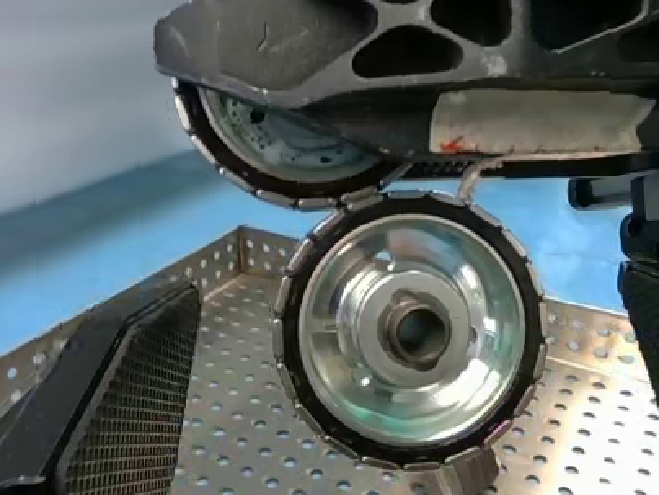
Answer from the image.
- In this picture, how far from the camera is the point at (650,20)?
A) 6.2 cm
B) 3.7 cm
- A)
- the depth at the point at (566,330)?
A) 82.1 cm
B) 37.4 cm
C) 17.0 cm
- B)
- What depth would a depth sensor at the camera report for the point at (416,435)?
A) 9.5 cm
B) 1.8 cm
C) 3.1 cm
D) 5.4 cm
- A)
